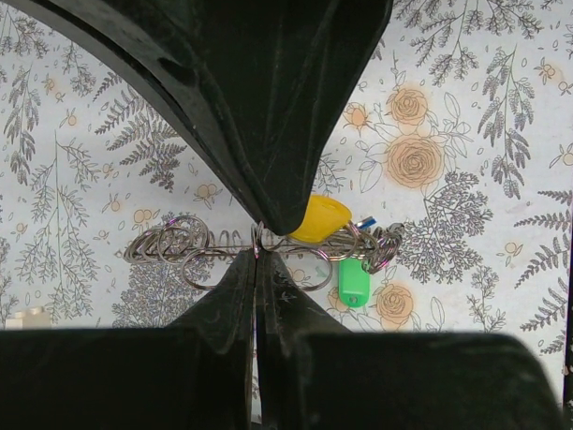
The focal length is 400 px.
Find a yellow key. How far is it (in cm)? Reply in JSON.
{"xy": [328, 215], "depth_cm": 15.4}
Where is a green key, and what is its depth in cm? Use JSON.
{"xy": [352, 277], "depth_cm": 29.5}
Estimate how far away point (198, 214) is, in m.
0.328
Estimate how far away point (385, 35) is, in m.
0.306
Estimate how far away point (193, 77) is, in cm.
7.6
